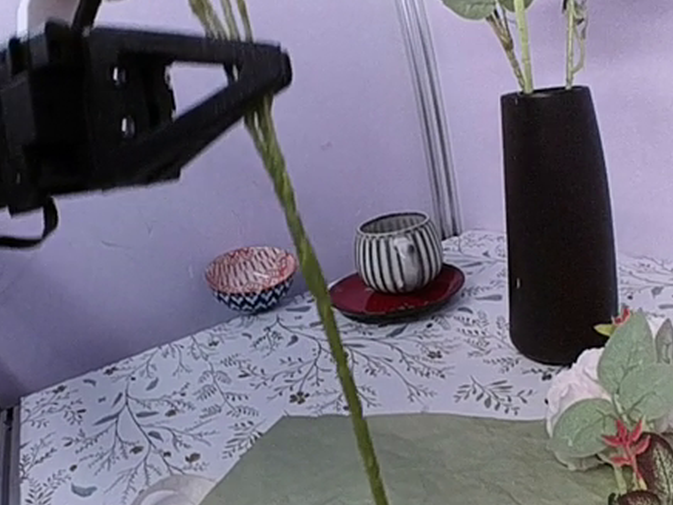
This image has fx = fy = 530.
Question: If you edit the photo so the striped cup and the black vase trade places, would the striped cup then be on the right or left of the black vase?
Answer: right

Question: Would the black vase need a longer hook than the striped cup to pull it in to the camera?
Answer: no

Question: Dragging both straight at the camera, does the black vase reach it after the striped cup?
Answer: no

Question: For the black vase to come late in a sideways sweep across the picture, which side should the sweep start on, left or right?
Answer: left

